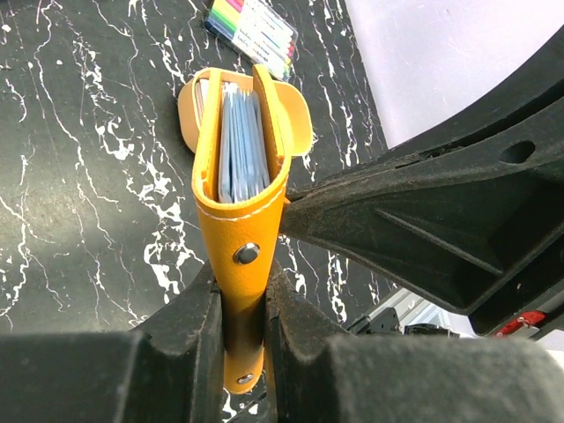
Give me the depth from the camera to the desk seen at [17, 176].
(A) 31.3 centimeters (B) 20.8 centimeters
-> A
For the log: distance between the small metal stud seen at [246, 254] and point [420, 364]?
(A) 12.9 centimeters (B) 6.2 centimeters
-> B
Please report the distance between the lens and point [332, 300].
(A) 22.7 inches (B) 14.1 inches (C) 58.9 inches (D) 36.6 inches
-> A
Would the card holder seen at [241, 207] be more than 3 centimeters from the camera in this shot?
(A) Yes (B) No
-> A
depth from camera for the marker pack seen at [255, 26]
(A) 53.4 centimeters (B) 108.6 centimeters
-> A
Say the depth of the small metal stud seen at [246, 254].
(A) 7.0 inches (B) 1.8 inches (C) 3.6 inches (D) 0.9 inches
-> C
